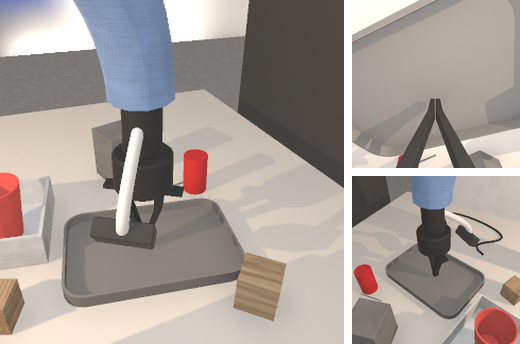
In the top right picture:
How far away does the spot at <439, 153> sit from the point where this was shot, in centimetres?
21.2
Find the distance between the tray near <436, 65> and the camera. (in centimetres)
10.3
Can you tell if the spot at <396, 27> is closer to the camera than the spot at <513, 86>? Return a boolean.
true
